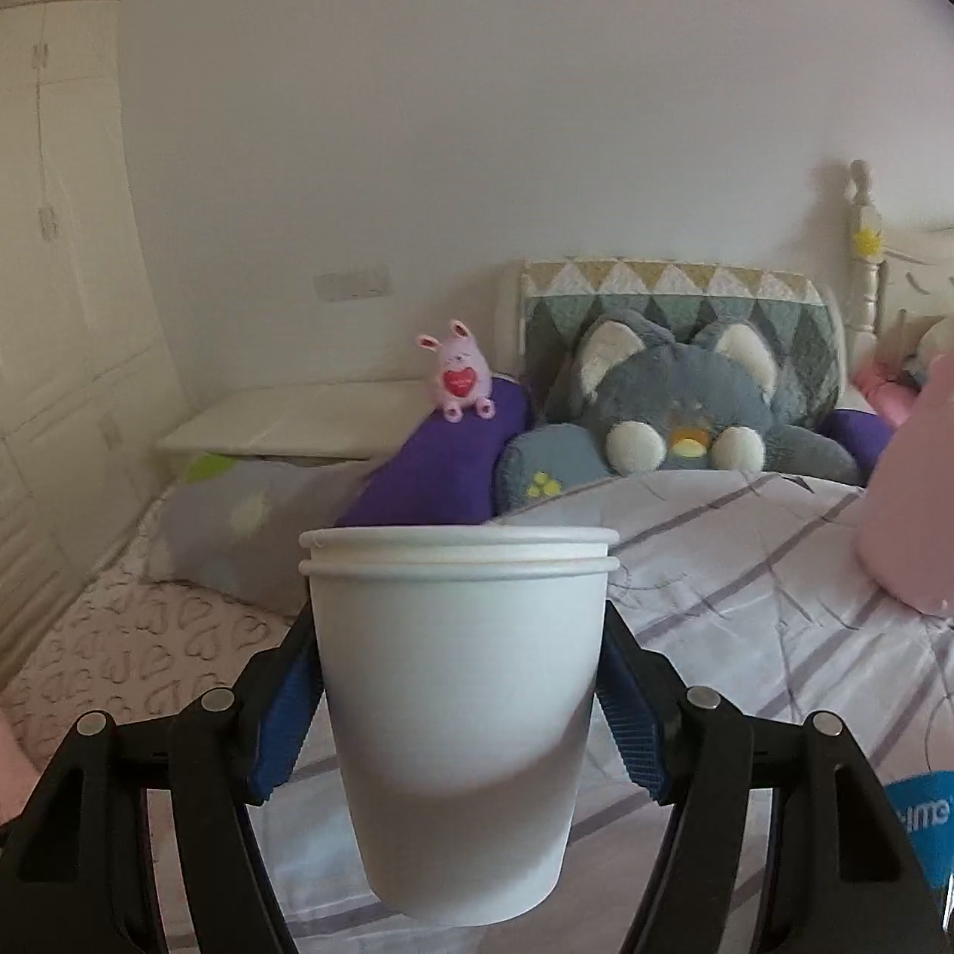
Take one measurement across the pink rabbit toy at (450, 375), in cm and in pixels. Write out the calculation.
Physical span ≈ 10.2 cm
Edges: (430, 381), (487, 365)
Span in pixels = √((487 - 430)² + (381 - 365)²) = 59 px
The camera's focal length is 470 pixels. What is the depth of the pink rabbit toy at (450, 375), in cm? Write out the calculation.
Depth = focal length · physical span / span in pixels = 470 · 10.2 / 59 = 81.3 cm
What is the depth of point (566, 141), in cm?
79.2
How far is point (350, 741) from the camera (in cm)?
8.1
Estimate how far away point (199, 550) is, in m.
0.90
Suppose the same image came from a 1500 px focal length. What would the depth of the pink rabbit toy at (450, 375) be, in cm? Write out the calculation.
Depth = focal length · physical span / span in pixels = 1500 · 10.2 / 59 = 259.3 cm
